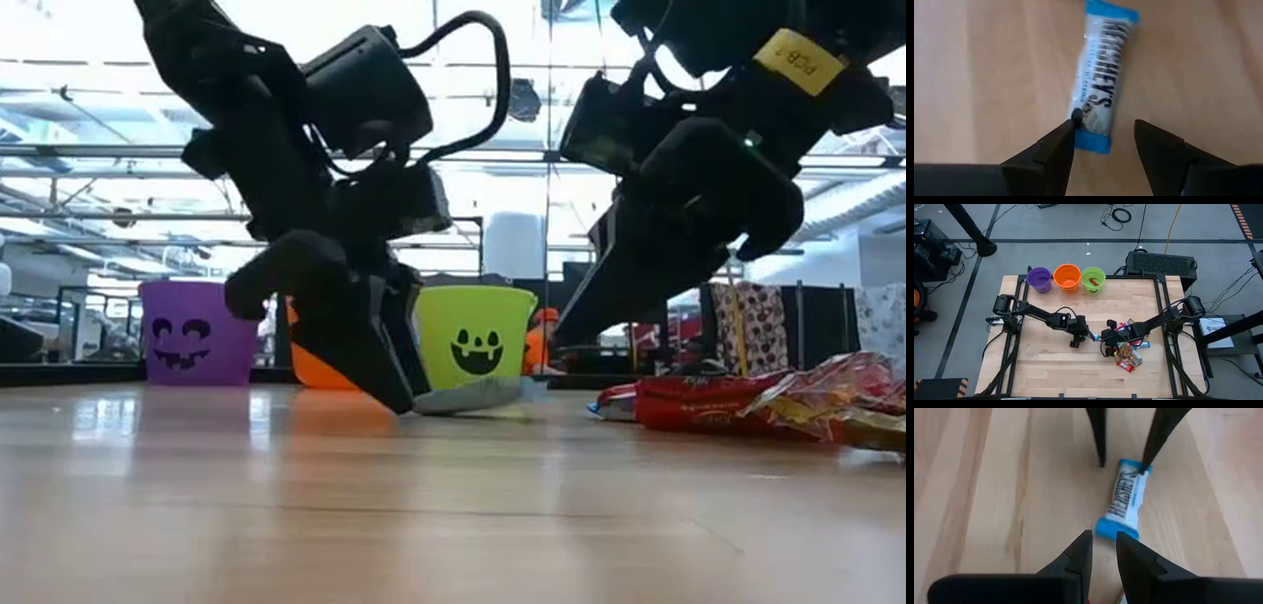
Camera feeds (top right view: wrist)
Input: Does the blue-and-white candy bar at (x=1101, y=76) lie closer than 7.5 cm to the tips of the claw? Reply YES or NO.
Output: YES
